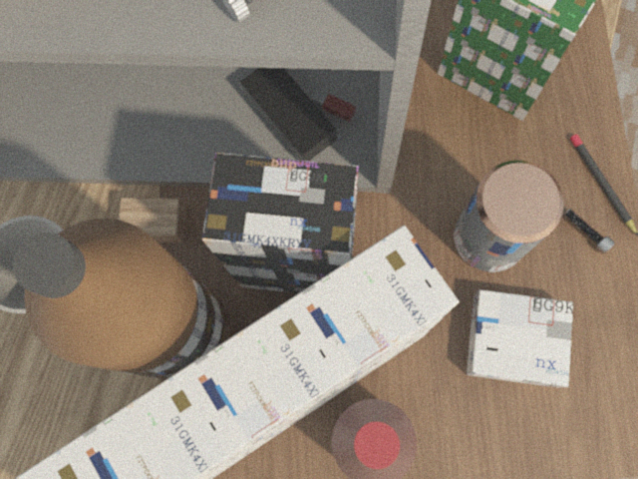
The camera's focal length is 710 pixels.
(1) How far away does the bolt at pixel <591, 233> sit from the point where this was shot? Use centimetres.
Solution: It's about 64.3cm away.
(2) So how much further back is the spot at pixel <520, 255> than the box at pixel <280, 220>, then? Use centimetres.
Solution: by 11.5cm
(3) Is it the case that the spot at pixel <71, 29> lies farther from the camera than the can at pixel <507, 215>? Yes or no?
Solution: no
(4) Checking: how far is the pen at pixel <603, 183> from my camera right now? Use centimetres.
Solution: It's about 65.8cm away.
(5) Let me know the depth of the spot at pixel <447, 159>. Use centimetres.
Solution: Maybe 67.6cm.
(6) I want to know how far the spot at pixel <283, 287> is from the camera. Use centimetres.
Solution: 63.1cm from the camera.
